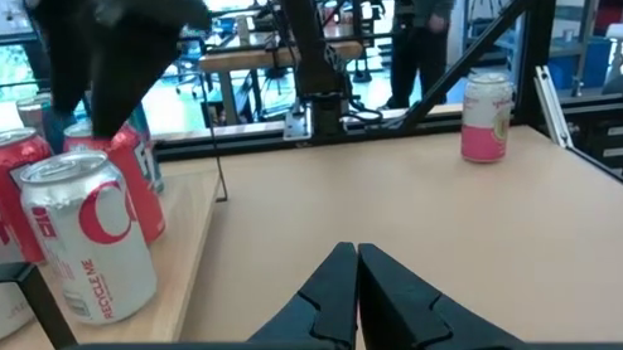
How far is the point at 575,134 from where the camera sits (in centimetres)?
72.3

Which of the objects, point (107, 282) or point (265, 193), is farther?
point (265, 193)

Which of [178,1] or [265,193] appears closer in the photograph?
[178,1]

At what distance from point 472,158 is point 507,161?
2.36 inches

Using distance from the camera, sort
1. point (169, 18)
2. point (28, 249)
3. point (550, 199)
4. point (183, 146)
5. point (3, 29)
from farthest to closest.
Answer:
point (3, 29) > point (183, 146) > point (550, 199) > point (28, 249) > point (169, 18)

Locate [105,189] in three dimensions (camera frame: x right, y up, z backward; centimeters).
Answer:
(-14.0, -1.0, -27.8)

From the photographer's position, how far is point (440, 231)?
18.67 inches

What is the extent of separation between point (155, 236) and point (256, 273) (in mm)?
110

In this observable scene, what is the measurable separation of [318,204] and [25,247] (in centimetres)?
32.9

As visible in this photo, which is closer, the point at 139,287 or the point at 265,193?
the point at 139,287

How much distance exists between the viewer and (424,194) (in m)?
0.555

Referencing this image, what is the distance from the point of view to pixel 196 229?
432 millimetres

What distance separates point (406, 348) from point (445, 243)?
413 millimetres

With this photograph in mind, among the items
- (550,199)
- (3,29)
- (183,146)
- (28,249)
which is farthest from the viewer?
(3,29)

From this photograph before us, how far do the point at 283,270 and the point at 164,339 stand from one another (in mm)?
159

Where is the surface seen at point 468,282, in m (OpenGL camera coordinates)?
(0.153, -0.105, -0.392)

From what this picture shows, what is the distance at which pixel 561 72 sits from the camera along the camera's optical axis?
290.2 centimetres

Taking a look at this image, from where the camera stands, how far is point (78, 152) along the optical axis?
0.303 meters

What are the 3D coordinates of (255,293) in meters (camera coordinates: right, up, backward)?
(-0.056, -0.119, -0.404)

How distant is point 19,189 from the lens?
0.356 m

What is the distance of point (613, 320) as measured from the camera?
1.100 feet

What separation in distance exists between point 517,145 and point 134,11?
61.8 cm

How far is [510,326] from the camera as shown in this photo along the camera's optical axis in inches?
13.40
